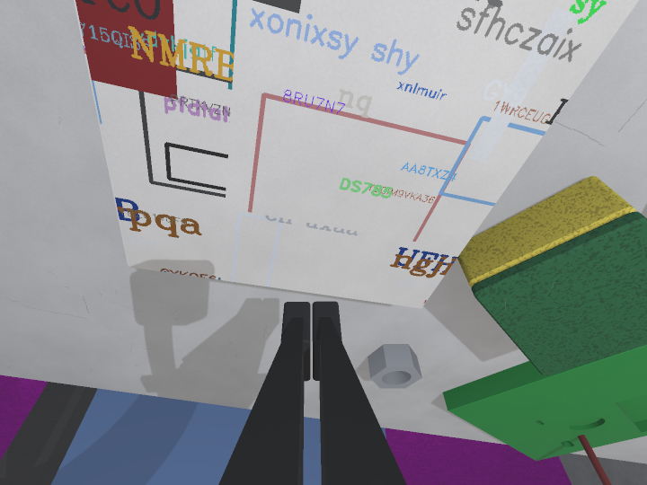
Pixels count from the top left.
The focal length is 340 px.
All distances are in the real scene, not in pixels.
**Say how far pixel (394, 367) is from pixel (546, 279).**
11.7 centimetres

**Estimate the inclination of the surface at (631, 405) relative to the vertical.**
90 degrees

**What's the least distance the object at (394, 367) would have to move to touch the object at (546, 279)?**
6.6 centimetres

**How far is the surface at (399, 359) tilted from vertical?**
0 degrees

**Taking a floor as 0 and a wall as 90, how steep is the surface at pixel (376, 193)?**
0 degrees

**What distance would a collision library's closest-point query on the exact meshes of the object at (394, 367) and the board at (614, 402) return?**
6.3 centimetres

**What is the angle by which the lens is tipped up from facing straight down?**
42 degrees

